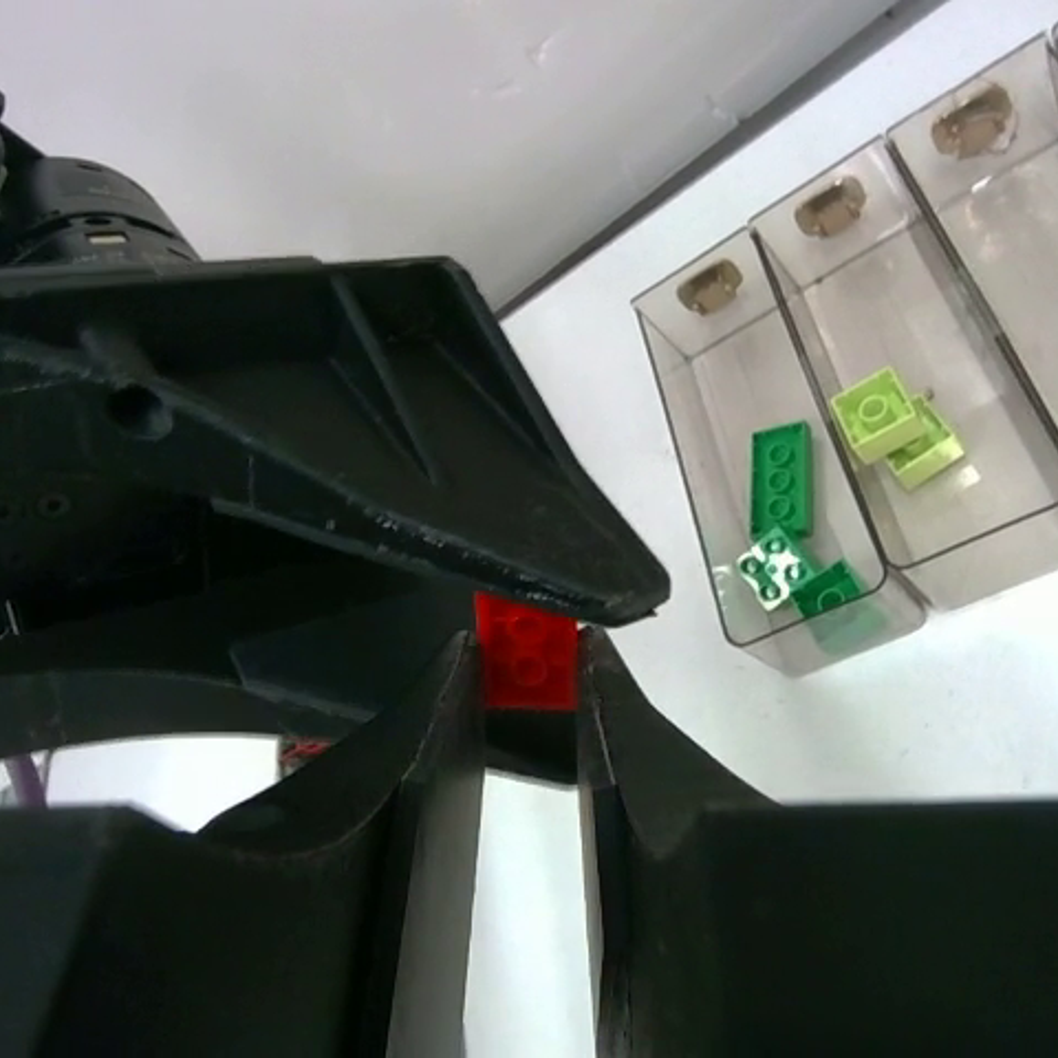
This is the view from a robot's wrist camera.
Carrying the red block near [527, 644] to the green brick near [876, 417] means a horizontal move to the right in the frame.
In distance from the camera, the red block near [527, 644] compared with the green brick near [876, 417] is closer.
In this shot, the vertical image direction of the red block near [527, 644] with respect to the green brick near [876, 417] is down.
